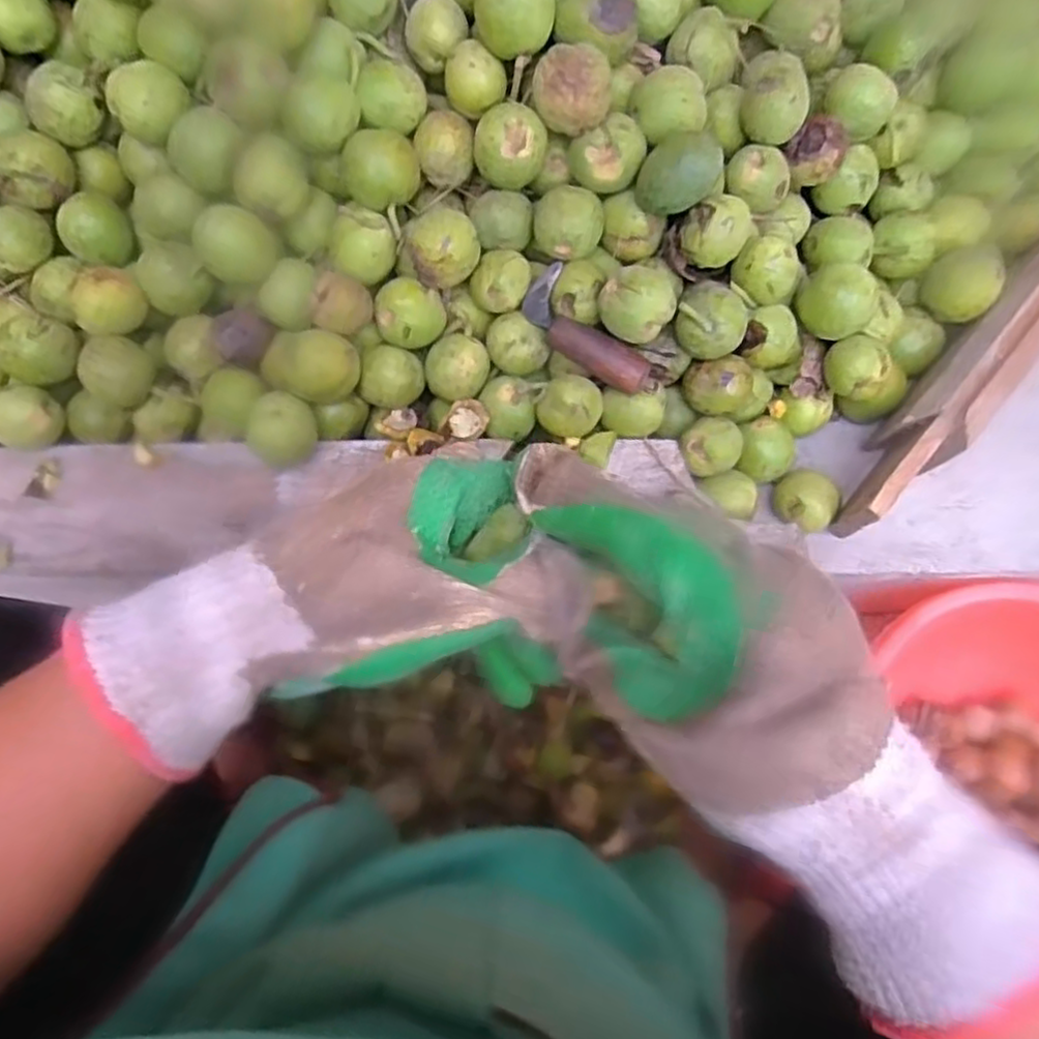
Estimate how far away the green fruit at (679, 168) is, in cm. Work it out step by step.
Endpoints: (637, 173), (723, 173)
Actual size ≈ 5.3 cm
Apparent size = 723 − 637 = 86 px
Focal length ≈ 740 px
Depth = focal length × actual size ÷ apparent size = 740 × 5.3 ÷ 86 = 45.6 cm
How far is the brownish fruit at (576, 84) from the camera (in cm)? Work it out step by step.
Endpoints: (570, 43), (570, 137)
Actual size ≈ 5.7 cm
Apparent size = 137 − 43 = 94 px
Depth = focal length × actual size ÷ apparent size = 740 × 5.7 ÷ 94 = 44.9 cm
